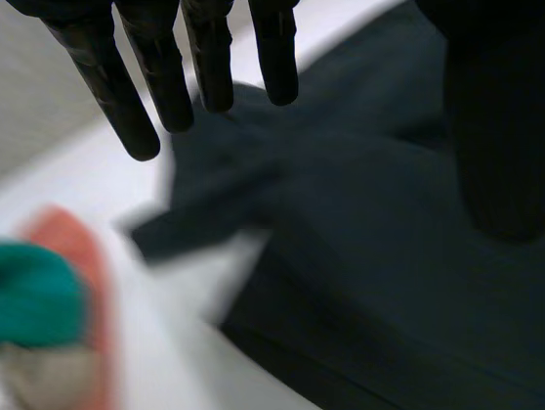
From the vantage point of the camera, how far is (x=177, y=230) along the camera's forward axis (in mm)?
351

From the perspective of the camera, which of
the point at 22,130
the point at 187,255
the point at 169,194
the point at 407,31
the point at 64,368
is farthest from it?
the point at 22,130

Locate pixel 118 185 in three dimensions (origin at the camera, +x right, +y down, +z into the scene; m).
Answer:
(-0.188, -0.024, 0.473)

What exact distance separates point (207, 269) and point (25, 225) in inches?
13.11

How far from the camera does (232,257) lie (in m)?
0.303

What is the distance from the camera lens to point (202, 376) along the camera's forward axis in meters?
0.236

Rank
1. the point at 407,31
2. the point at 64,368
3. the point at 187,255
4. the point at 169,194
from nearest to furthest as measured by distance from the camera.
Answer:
the point at 64,368
the point at 187,255
the point at 169,194
the point at 407,31

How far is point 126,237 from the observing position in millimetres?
373

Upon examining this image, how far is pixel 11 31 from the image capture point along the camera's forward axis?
58.4 centimetres

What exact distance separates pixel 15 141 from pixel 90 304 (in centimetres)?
46.7

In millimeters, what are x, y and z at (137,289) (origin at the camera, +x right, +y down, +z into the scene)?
(-110, 68, 310)

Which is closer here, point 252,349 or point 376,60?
point 252,349

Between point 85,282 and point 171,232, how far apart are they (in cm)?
8.2

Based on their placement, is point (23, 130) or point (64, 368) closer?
point (64, 368)

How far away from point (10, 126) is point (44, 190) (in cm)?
14.4

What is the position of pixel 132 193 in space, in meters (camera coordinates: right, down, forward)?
(-0.160, -0.013, 0.443)

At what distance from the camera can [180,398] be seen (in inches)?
8.96

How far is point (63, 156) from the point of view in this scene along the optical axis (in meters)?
0.653

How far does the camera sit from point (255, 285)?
0.276 meters

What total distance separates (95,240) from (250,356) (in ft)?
0.709

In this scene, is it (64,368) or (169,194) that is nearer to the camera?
(64,368)

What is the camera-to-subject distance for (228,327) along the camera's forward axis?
0.256 m

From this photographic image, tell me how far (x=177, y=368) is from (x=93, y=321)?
0.085 m
